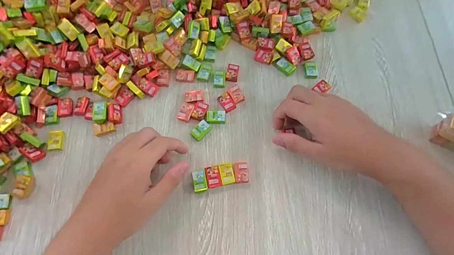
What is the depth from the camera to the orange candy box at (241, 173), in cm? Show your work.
Opposite edges: (241, 161), (241, 183)
Real span parallel to the image plane: about 2.7 cm
Span in pixels = 183 - 161 = 22 px
Focal length: about 260 px
Depth = focal length * real span / span in pixels = 260 * 2.7 / 22 = 31.9 cm
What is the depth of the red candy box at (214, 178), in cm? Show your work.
Opposite edges: (211, 166), (215, 187)
Real span parallel to the image plane: about 2.7 cm
Span in pixels = sqrt((215 - 211)^2 + (187 - 166)^2) = 21 px
Depth = focal length * real span / span in pixels = 260 * 2.7 / 21 = 33.4 cm
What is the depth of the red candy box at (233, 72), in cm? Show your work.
Opposite edges: (234, 64), (230, 81)
Real span parallel to the image plane: about 2.7 cm
Span in pixels = sqrt((234 - 230)^2 + (81 - 64)^2) = 17 px
Depth = focal length * real span / span in pixels = 260 * 2.7 / 17 = 41.3 cm
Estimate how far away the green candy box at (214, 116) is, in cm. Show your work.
Opposite edges: (206, 117), (225, 117)
Real span parallel to the image plane: about 2.7 cm
Span in pixels = 225 - 206 = 19 px
Depth = focal length * real span / span in pixels = 260 * 2.7 / 19 = 36.9 cm
